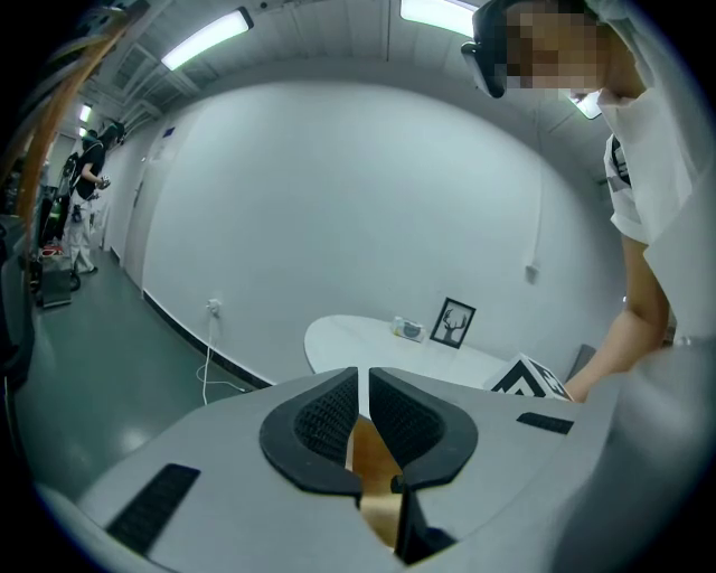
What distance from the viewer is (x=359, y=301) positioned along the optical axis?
0.831 meters

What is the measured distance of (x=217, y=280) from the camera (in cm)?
88.9

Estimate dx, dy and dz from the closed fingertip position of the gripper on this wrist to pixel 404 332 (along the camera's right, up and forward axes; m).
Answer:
(0.153, -0.128, 0.506)

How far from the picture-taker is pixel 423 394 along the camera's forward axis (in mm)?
71

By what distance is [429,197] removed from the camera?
2.514 feet

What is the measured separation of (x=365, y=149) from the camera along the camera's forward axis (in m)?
0.767

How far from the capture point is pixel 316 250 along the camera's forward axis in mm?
828

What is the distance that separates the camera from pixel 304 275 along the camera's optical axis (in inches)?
33.14

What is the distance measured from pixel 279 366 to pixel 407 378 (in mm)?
1054

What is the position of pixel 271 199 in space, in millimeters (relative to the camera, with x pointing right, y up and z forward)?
(-509, 481, 826)

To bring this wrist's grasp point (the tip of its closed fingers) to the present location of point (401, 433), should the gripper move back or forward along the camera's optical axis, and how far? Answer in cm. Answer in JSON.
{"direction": "back", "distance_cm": 3.9}

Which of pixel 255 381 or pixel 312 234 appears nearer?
pixel 312 234

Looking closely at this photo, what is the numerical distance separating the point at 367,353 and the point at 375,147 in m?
0.985

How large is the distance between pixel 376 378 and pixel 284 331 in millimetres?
917

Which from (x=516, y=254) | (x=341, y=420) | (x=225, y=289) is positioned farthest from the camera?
(x=225, y=289)

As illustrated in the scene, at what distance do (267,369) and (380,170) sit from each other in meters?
1.314

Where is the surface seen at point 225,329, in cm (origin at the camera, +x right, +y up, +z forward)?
(-89.0, -29.0, 91.1)

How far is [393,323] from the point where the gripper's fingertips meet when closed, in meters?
0.571

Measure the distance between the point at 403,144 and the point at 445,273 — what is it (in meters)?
0.732

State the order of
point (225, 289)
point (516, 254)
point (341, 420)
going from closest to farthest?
point (341, 420) < point (516, 254) < point (225, 289)

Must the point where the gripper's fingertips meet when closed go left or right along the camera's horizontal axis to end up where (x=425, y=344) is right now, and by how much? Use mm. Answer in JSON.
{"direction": "right", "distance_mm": 249}

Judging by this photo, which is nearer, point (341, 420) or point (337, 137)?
point (341, 420)

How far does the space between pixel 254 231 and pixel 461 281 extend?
3.792 ft

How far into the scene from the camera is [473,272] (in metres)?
0.779

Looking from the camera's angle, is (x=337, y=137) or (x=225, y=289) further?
(x=225, y=289)

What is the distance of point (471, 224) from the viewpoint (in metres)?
0.760

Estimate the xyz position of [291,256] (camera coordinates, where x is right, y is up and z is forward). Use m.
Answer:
(-0.368, 0.149, 0.840)
